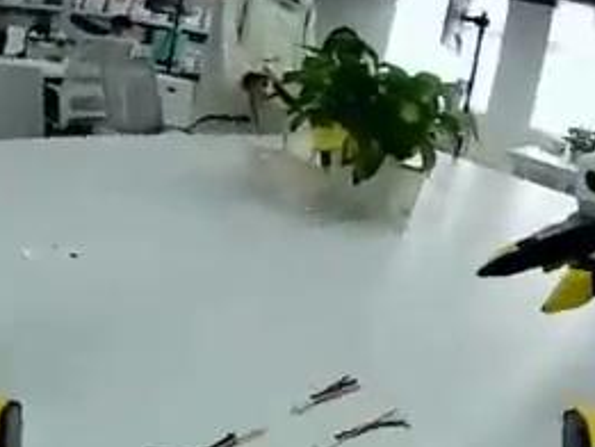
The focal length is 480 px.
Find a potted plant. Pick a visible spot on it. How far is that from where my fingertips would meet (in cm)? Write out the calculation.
Where the fingertips would meet: at (289, 376), depth ≈ 12.4 cm
Potted plant: at (375, 122), depth ≈ 84.2 cm
Ahead = object depth - fingertip depth = 84.2 - 12.4 = 71.8 cm
Right of the fingertips ≈ 13.8 cm
Down from the fingertips ≈ -17.2 cm
Distance = √(ahead² + right² + down²) = √(71.8² + 13.8² + (-17.2)²) = 75.1 cm
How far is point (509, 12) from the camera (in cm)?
550.7
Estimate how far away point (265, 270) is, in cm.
60.8
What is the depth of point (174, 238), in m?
0.65
